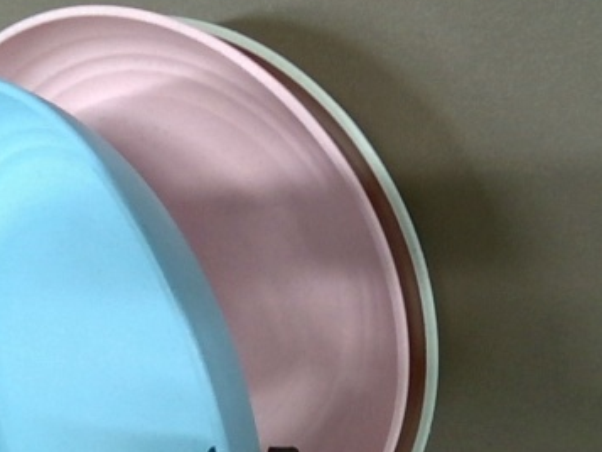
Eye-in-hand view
is pixel (x=569, y=383) closer than 10 in to the camera
Answer: Yes
Quick one: depth of pixel (x=408, y=157)? Measure in inches.
Answer: 7.6
Kindly provide the distance between pixel (x=408, y=157) and pixel (x=569, y=383). Measure in inches.
Answer: 3.1
What depth would a depth sensor at the camera report for pixel (x=434, y=382)? Measure in inches.
Answer: 7.6
distance camera pixel (x=255, y=368)
Measure in inches.
Answer: 8.4
